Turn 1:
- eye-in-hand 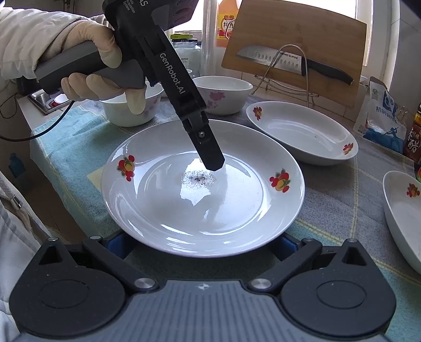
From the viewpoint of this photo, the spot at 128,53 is 14.0 cm away.
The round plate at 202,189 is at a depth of 16.8 cm.
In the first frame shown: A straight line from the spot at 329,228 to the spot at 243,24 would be 52.9 cm long.
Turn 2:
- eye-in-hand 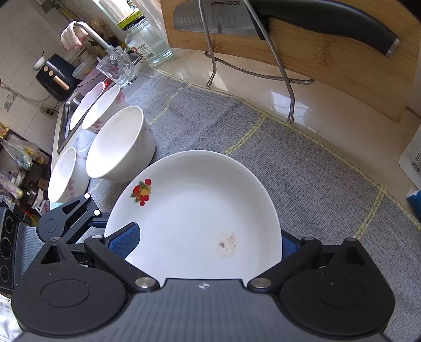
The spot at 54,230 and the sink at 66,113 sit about 90.3 cm from each other.
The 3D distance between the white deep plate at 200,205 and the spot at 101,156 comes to 18.1 cm.
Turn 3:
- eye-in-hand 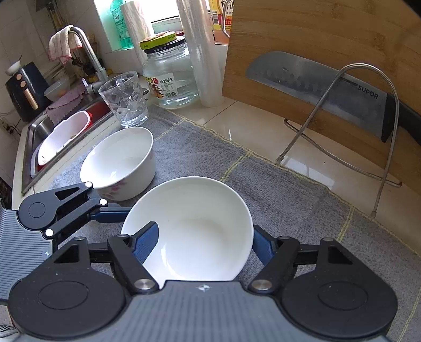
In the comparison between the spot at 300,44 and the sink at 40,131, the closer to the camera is the spot at 300,44.
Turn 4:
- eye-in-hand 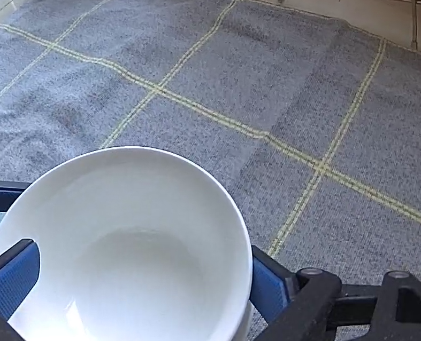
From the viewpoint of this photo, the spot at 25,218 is 14.8 cm away.
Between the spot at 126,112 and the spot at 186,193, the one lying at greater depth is the spot at 126,112.
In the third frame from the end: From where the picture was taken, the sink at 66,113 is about 79.4 cm away.
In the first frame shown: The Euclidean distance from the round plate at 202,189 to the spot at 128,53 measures 13.6 cm.
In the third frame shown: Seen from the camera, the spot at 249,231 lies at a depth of 13.2 cm.
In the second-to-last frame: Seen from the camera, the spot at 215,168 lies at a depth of 24.9 cm.
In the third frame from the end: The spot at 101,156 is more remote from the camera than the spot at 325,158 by 11.2 cm.
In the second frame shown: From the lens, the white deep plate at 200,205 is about 16.8 cm away.
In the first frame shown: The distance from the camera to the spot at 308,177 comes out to 21.8 cm.
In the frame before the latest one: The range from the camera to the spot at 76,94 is 77.5 cm.
